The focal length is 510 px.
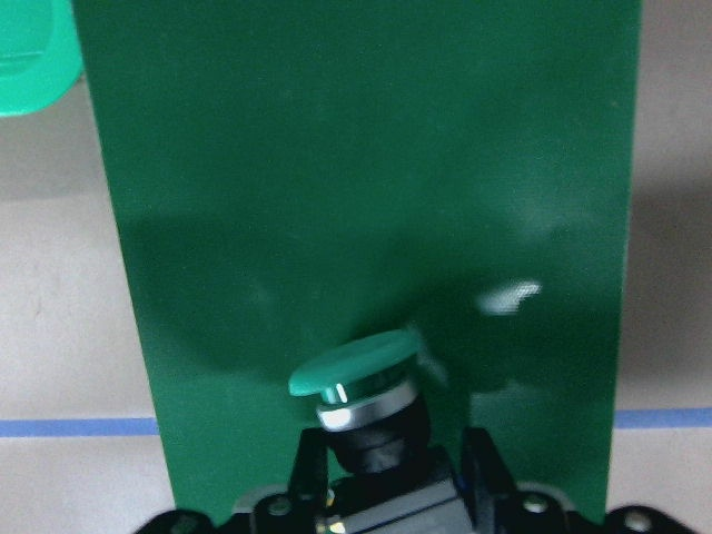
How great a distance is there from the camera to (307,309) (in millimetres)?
156

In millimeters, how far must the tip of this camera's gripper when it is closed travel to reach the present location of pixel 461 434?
21

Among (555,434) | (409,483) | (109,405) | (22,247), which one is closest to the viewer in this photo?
(409,483)

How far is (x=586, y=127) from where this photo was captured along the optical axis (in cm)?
13.6

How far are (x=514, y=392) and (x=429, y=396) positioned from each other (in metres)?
0.03

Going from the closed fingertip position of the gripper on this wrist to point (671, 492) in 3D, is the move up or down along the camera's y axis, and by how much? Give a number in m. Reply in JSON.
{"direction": "down", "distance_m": 0.052}

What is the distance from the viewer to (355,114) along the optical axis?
139 millimetres

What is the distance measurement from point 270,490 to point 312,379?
0.03 metres

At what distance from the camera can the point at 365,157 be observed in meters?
0.14

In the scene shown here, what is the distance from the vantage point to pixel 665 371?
0.23 m

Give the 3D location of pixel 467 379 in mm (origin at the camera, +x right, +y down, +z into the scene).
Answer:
(33, 35, 158)

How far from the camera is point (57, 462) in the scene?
0.892ft

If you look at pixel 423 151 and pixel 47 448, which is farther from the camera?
pixel 47 448

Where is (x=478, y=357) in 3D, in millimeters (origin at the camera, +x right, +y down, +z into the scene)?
(36, 28, 156)

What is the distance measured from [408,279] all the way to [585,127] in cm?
6.3

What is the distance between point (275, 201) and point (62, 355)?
174 millimetres

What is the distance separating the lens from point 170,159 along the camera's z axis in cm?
14.6

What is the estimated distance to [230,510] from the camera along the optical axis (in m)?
0.18

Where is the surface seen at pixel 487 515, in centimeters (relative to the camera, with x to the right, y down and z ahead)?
(3.0, 5.9, 12.1)

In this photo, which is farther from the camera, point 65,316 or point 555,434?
point 65,316

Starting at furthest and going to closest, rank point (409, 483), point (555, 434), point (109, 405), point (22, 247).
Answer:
point (109, 405)
point (22, 247)
point (555, 434)
point (409, 483)

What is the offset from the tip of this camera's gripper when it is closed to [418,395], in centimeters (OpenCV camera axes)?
(0.5, -2.1, -1.1)

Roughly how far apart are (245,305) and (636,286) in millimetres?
168

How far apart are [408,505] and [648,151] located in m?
0.17

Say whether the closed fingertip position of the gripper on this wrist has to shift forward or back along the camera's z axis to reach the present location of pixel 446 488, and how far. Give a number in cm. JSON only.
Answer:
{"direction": "back", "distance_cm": 2.6}

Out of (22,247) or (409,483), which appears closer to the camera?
(409,483)

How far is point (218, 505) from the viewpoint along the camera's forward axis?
180 mm
